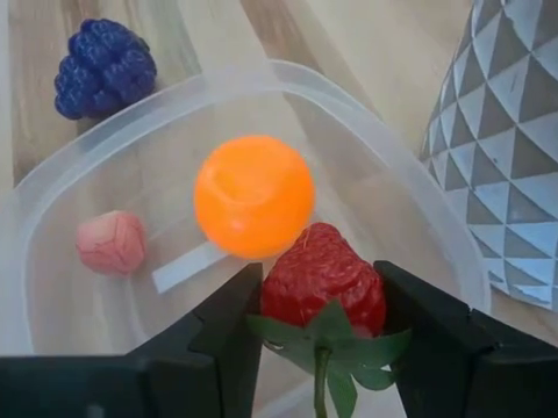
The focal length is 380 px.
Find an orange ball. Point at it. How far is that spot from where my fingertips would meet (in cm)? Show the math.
Where the fingertips would meet: pixel (318, 275), depth ~ 10.9 cm
Orange ball: pixel (254, 194), depth ~ 14.7 cm
Forward = object depth - fingertip depth = 14.7 - 10.9 = 3.8 cm
Right of the fingertips ~ -2.2 cm
Down from the fingertips ~ -2.5 cm
Distance = sqrt(forward**2 + right**2 + down**2) = sqrt(3.8**2 + (-2.2)**2 + (-2.5)**2) = 5.1 cm
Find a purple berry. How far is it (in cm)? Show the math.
Location: (104, 70)
Opposite edges: (58, 70), (156, 66)
Size in the image = sqrt((156 - 58)**2 + (70 - 66)**2) = 98 px
Real size ~ 5.5 cm
Distance = focal length * real size / size in the image = 380 * 5.5 / 98 = 21.3 cm
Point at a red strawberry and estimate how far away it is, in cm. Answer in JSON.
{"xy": [323, 282], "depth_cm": 8.7}
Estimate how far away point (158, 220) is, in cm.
20.4
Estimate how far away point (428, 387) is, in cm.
7.3
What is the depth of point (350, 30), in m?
0.25
